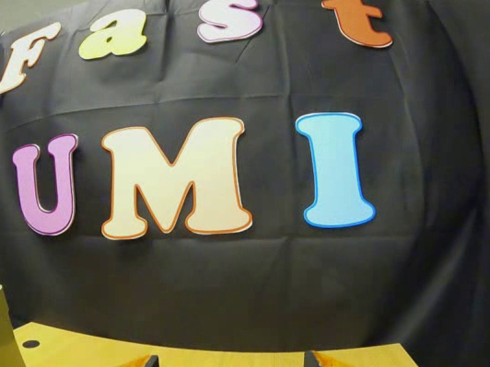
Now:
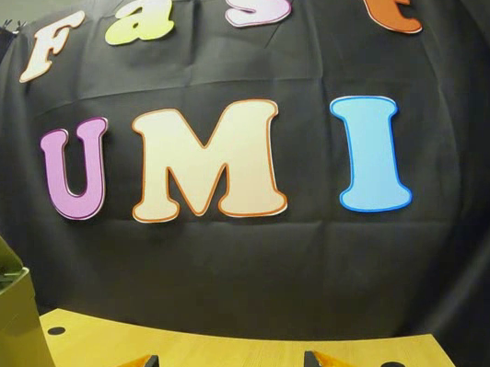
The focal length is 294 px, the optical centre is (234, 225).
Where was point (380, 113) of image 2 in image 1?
[345, 130]
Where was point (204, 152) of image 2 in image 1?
[171, 169]
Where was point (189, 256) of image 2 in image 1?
[157, 272]
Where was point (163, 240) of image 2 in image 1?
[132, 256]
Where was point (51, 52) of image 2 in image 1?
[25, 65]
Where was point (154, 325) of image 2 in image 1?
[125, 338]
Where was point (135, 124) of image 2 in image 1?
[105, 141]
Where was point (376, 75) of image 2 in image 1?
[343, 91]
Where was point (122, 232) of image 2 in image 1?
[92, 248]
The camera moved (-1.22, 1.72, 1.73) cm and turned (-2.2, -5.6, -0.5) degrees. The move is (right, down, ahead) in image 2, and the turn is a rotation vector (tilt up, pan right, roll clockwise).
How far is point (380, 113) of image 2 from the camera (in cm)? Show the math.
Same point in image 1: (345, 130)
Lens distortion: too large to triangulate
Estimated depth ≈ 58.5 cm
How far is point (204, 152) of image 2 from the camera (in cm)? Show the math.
Same point in image 1: (171, 169)
Lens distortion: too large to triangulate
Estimated depth ≈ 68.5 cm
